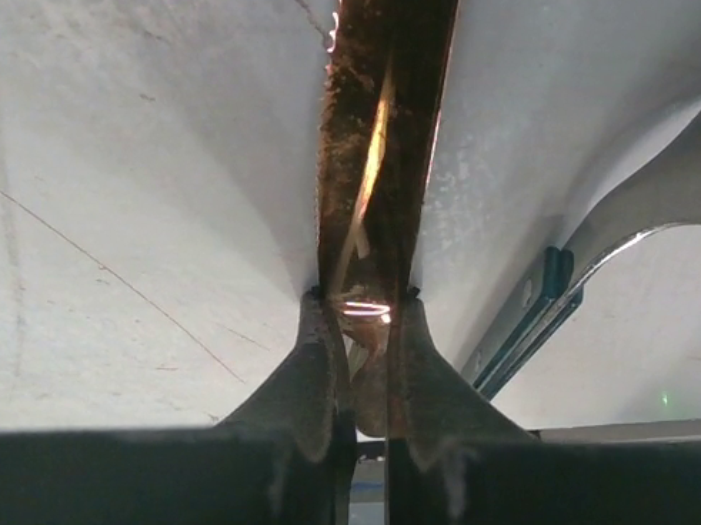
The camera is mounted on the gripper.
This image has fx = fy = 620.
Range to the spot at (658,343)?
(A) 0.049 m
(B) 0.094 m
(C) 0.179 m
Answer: (C)
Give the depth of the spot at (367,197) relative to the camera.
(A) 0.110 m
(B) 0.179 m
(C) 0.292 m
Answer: (A)
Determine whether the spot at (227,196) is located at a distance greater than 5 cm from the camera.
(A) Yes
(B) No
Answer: (A)
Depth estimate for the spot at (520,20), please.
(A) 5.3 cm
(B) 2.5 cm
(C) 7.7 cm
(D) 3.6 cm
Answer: (C)
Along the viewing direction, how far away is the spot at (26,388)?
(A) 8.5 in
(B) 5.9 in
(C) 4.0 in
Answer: (A)
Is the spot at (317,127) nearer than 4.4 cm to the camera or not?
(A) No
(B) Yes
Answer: (A)
